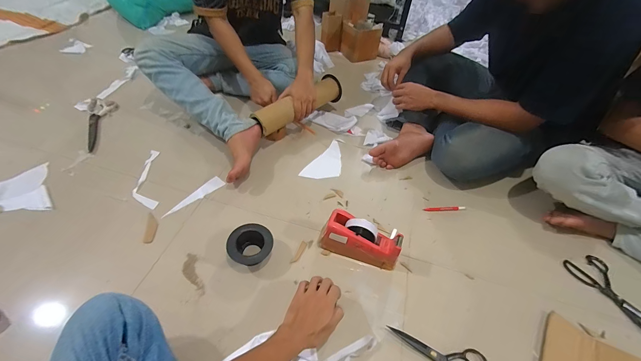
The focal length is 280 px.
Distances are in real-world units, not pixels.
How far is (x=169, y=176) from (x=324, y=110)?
62.6 centimetres

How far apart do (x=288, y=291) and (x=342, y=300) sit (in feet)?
0.42

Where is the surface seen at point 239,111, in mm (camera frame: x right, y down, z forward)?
(-336, -283, 1171)

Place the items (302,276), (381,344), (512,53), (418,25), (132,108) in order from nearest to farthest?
(381,344), (302,276), (512,53), (132,108), (418,25)

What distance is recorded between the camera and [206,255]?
0.71 m

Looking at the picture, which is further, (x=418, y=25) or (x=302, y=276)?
(x=418, y=25)

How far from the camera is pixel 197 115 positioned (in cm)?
93.0

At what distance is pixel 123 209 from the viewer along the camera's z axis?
0.93 metres

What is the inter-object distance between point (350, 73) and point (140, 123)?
3.223 feet

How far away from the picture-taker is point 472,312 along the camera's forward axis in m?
0.67

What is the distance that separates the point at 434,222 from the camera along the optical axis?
0.83 meters

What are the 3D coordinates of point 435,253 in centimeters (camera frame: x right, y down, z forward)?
(31.0, 19.5, 76.2)

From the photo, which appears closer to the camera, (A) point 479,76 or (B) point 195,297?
(B) point 195,297

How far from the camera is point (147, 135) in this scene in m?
1.01

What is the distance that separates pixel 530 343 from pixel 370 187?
536 mm

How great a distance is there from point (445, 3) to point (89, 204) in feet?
8.94

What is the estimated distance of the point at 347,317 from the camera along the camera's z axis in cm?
63.8

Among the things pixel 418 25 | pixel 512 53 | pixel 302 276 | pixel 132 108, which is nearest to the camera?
pixel 302 276

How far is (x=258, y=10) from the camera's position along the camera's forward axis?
1.10 m

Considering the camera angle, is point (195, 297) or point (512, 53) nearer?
point (195, 297)

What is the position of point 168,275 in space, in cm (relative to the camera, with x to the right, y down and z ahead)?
(-36.1, 22.5, 67.3)

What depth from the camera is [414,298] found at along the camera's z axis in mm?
677

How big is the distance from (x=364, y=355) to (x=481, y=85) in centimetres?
109.1
